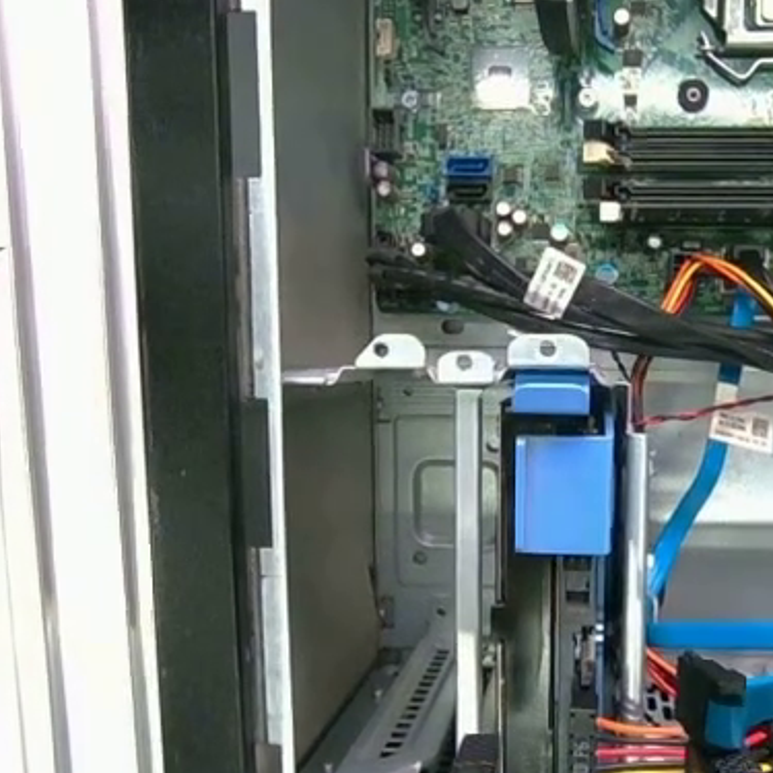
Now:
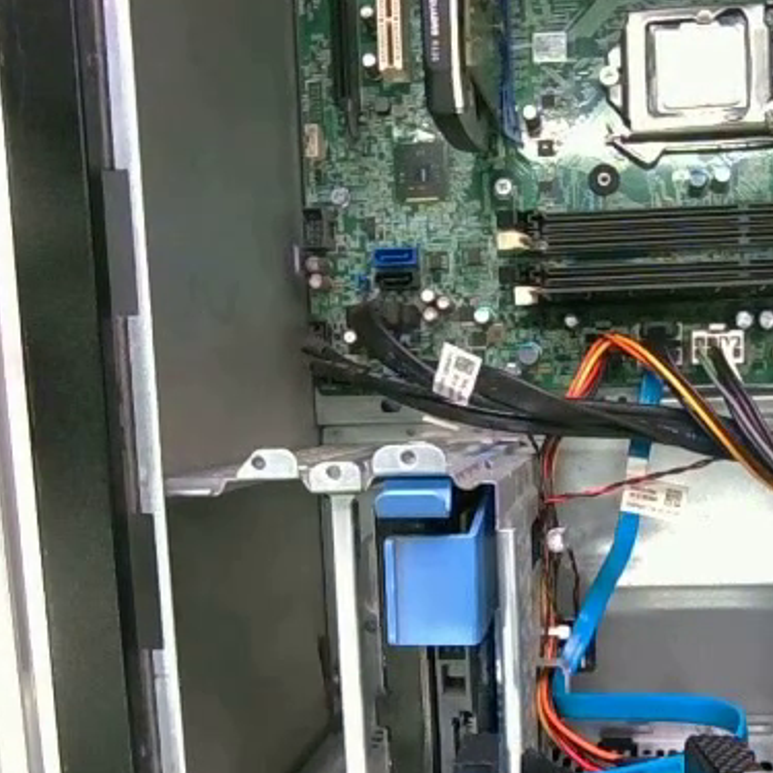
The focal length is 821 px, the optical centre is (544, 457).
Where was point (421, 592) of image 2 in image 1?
[552, 495]
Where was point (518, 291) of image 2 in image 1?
[604, 206]
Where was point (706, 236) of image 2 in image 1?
out of view
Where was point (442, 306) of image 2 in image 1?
[517, 220]
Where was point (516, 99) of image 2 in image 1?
[606, 4]
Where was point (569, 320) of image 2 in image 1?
[653, 241]
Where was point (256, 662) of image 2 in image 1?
[323, 583]
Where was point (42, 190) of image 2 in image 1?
[161, 29]
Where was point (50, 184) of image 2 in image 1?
[171, 23]
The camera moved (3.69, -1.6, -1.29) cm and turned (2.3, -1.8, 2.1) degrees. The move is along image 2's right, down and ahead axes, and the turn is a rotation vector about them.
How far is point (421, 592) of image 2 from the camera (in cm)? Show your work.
Same point in image 1: (552, 495)
Lens distortion: small
With the camera's turn undone = (552, 495) rotated by (-2.3, 1.8, -2.1) degrees = (580, 527)
Shift in x = 580 − 421 = 159 px
Pixels from centre = 580 − 544 = 36 px
Depth = (focal length × move right − pixels from centre × move ahead) / shift = (821 × 3.69 − 36 × (-1.29)) / 159 = (3029.49 − (-46.44)) / 159 = 3075.93 / 159 = 19.3 cm
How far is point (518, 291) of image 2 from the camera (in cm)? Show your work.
Same point in image 1: (604, 206)
Lens distortion: small
With the camera's turn undone = (604, 206) rotated by (-2.3, 1.8, -2.1) degrees = (621, 239)
Shift in x = 621 − 518 = 103 px
Pixels from centre = 621 − 544 = 77 px
Depth = (focal length × move right − pixels from centre × move ahead) / shift = (821 × 3.69 − 77 × (-1.29)) / 103 = (3029.49 − (-99.33)) / 103 = 3128.82 / 103 = 30.4 cm
